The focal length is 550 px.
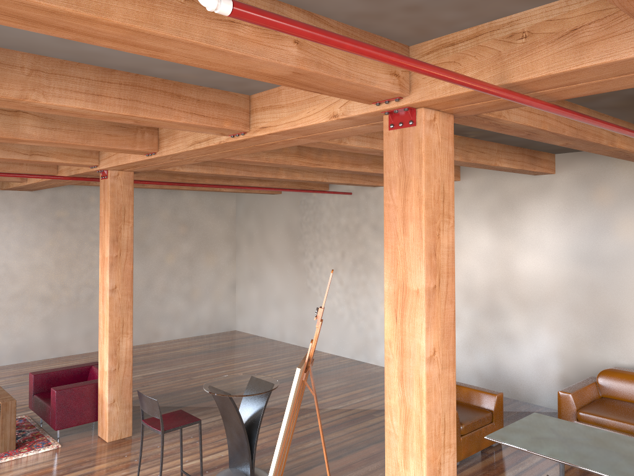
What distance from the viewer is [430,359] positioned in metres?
2.99

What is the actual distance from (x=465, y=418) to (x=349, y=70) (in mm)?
4488

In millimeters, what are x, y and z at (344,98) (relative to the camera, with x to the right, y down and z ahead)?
(149, -616, 2974)

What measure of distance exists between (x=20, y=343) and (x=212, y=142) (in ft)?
25.0

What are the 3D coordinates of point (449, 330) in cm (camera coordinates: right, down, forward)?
(75, 66, 311)

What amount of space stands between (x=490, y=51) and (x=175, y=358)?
8.99 m

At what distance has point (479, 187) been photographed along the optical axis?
321 inches

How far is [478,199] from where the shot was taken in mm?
8166

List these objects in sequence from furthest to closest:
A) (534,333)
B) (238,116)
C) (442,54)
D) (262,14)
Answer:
(534,333)
(238,116)
(442,54)
(262,14)

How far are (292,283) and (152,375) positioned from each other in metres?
3.44

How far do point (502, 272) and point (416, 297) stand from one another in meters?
5.32

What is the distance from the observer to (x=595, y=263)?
6920 millimetres

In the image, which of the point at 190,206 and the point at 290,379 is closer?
the point at 290,379

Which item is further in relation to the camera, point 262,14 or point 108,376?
point 108,376

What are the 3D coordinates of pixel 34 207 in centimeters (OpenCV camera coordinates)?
(-517, -9, 1003)

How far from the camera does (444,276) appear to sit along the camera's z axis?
3087 mm

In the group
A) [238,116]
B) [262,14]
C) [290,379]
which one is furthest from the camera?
[290,379]

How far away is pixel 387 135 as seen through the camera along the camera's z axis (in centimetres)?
317

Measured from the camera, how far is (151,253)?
37.8 ft

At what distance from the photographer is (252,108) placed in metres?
3.98

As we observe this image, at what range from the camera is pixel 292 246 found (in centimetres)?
1138

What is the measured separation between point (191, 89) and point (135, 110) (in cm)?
43
